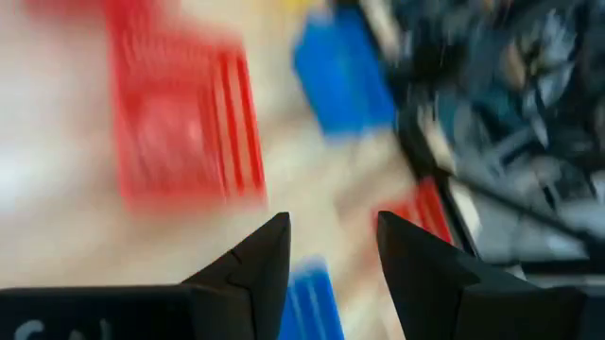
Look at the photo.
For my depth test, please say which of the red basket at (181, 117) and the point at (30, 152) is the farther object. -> The red basket at (181, 117)
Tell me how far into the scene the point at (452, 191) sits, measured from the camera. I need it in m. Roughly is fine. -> 0.57 m
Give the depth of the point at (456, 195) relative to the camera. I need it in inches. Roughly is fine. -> 22 in
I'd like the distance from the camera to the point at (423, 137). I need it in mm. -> 590 mm
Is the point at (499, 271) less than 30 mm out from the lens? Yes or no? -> No
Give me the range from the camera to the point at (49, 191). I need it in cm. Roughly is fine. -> 22 cm
